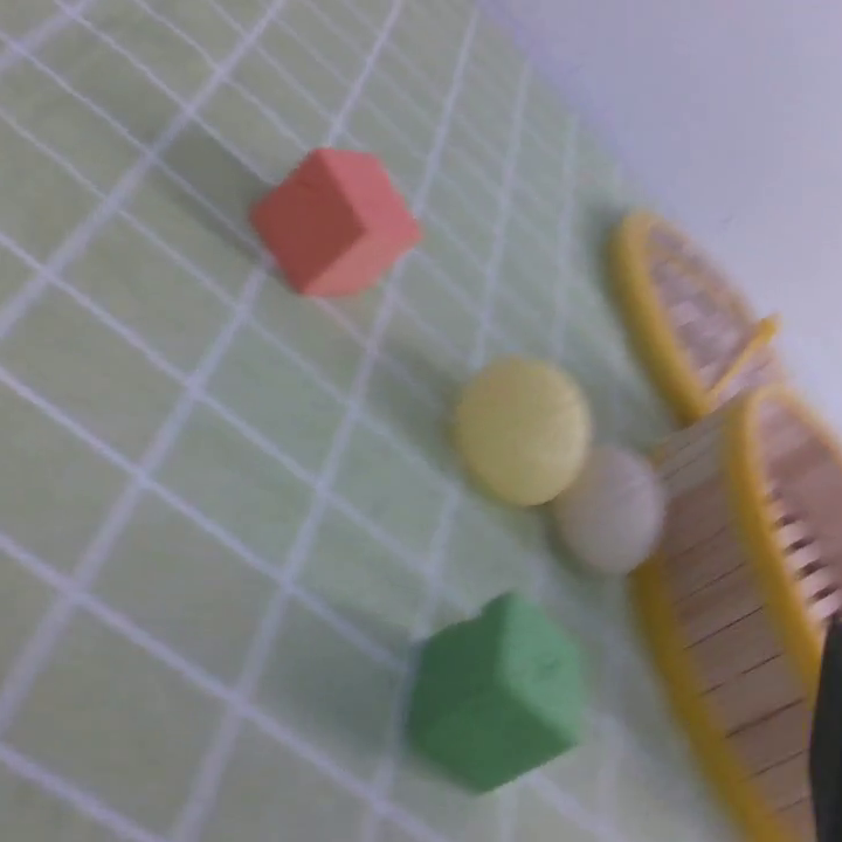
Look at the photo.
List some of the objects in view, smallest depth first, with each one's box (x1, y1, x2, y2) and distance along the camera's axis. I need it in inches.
- green block: [406, 593, 586, 793], 10.9 in
- red block: [251, 149, 421, 296], 13.5 in
- yellow ball: [455, 358, 592, 506], 14.7 in
- white ball: [553, 446, 665, 574], 15.7 in
- wooden basket: [612, 212, 785, 423], 24.8 in

